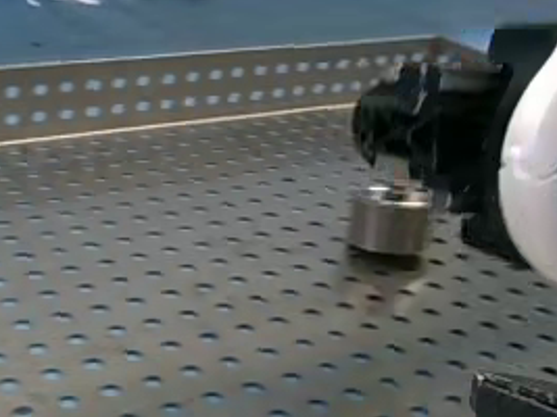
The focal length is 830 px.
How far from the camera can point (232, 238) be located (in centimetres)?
37.7

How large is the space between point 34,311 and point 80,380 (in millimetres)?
42

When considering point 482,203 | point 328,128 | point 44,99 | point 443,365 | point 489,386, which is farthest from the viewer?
point 328,128

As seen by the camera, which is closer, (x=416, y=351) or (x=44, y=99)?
(x=416, y=351)

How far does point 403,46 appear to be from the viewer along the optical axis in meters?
0.566

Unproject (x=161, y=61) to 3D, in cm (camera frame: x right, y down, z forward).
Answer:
(-6.6, -8.1, 46.7)

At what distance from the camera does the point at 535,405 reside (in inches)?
3.78

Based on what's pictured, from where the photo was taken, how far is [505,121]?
0.677 ft

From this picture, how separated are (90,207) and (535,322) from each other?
0.198 meters

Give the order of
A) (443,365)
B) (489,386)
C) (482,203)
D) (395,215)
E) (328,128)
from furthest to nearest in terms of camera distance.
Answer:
(328,128) → (395,215) → (443,365) → (482,203) → (489,386)

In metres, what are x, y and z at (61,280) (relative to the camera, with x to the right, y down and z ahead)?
(-0.086, 0.029, 0.320)

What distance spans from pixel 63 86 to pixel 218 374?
0.215 metres

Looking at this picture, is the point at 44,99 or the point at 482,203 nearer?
the point at 482,203

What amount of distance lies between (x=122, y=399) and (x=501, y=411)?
18.3 centimetres

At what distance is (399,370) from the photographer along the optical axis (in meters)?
0.311

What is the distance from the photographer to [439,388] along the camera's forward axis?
0.305m

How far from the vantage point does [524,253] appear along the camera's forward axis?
202 millimetres

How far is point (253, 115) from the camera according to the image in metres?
0.510

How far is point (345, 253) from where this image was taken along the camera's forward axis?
381mm

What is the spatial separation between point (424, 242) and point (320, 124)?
0.159 metres

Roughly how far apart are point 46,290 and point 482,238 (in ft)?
0.540

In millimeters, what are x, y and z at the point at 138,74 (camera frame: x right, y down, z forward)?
(-78, -74, 461)

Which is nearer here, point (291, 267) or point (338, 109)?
point (291, 267)
